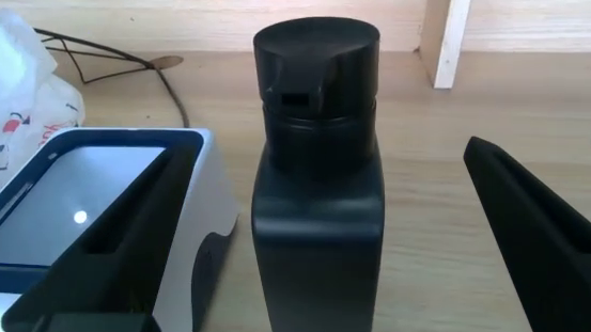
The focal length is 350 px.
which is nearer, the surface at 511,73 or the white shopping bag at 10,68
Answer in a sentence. Of the white shopping bag at 10,68 and the surface at 511,73, the one nearer the lens is the white shopping bag at 10,68.
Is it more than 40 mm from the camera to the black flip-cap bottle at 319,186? Yes.
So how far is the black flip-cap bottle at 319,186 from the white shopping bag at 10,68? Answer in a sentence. As the crow flies, the black flip-cap bottle at 319,186 to the white shopping bag at 10,68 is 283 mm.
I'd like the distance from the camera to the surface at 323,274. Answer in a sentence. The depth of the surface at 323,274 is 101 mm.
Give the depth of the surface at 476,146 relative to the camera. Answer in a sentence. The z-distance from the camera to the surface at 476,146 is 115 mm.
